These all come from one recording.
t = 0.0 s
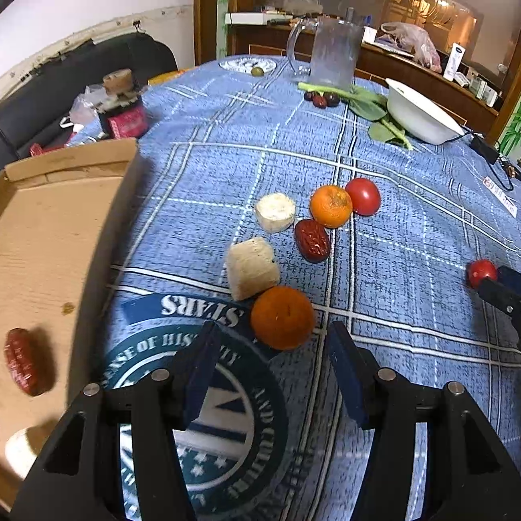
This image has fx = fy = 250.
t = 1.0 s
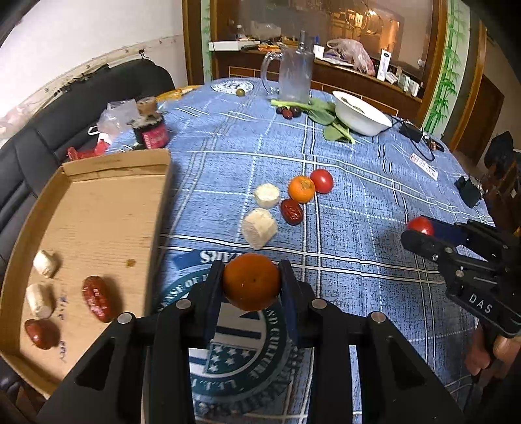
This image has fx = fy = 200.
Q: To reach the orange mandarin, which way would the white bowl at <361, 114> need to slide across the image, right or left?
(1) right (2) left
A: (2)
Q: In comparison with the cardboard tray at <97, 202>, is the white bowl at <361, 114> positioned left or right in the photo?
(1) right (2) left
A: (1)
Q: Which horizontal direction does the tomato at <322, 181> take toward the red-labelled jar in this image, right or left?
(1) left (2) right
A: (1)
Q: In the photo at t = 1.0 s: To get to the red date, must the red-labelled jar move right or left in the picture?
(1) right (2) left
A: (1)
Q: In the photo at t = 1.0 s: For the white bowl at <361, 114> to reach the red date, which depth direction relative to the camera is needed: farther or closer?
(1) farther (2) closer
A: (2)
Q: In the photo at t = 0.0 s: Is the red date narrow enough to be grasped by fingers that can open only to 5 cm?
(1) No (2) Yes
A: (2)
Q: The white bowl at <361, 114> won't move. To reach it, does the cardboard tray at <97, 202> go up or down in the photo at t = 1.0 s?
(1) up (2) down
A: (1)
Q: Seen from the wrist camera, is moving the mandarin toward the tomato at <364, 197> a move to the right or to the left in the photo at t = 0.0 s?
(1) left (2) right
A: (2)
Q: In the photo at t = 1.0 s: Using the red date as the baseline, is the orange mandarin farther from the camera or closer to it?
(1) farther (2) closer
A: (2)
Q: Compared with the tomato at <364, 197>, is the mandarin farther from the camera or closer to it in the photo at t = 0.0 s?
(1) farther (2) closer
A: (2)
